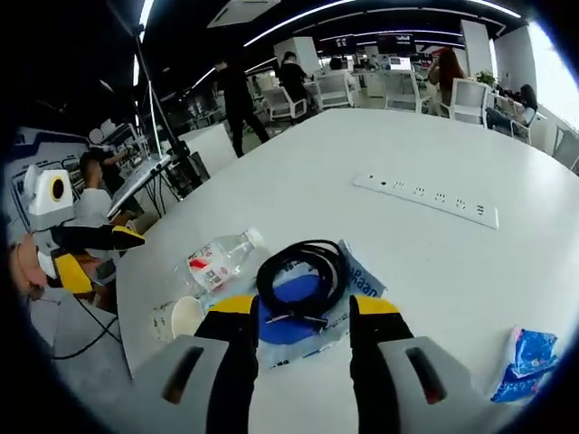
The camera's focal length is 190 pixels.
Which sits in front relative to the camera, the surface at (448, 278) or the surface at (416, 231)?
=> Pretty sure it's the surface at (448, 278).
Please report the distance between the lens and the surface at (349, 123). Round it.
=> Maybe 66 cm.
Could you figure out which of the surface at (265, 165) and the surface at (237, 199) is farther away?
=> The surface at (265, 165) is further away.
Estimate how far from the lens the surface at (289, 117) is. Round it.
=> The camera is 274 cm from the surface at (289, 117).
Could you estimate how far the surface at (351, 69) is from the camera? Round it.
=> 259 cm or so.
